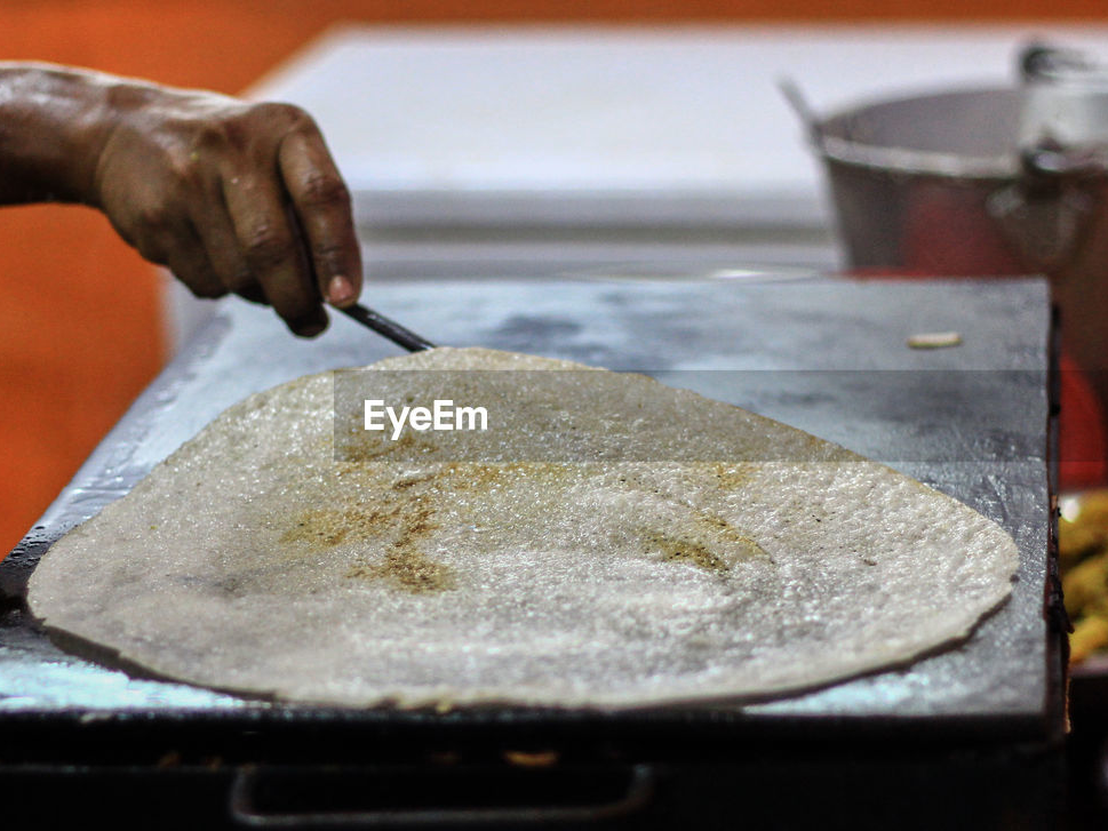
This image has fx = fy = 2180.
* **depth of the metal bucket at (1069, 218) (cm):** 141
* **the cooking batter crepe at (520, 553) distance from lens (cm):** 80
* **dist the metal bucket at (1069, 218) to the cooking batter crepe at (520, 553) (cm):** 73
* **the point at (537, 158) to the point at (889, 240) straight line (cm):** 49
